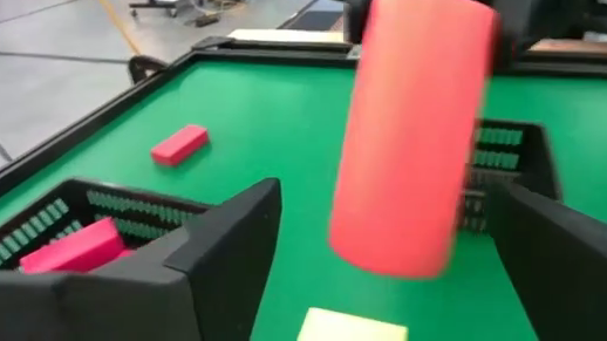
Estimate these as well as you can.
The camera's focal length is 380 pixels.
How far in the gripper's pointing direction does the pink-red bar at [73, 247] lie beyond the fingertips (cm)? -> About 14.5cm, forward only.
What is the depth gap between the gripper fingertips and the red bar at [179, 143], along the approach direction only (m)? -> 0.311m ahead.
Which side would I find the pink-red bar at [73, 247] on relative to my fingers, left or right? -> I'm going with left.
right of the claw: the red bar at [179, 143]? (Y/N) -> N
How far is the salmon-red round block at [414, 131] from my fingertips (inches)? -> 1.1in, roughly.
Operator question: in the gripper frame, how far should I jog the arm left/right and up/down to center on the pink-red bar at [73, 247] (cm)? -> Go 22.2cm left and 12.6cm down.
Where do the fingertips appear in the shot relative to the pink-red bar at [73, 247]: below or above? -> The fingertips appear above the pink-red bar at [73, 247] in the shot.
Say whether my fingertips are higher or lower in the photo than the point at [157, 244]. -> The fingertips are higher in the photo.
